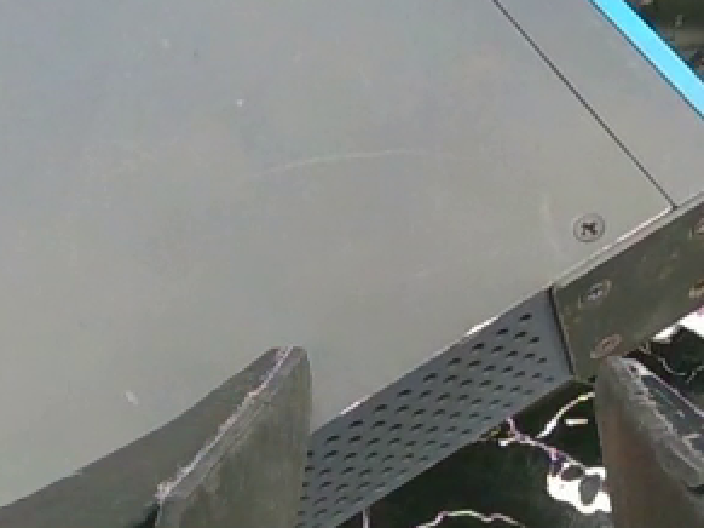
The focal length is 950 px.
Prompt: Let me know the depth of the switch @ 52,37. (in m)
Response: It's roughly 0.229 meters from the lens.

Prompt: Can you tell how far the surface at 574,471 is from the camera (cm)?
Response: 47.0 centimeters, roughly.

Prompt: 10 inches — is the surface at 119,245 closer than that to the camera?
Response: Yes

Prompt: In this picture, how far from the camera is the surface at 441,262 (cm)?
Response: Roughly 16.7 centimeters.

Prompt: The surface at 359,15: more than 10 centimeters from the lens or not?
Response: Yes

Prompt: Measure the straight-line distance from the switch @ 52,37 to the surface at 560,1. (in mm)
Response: Best guess: 119 millimeters.

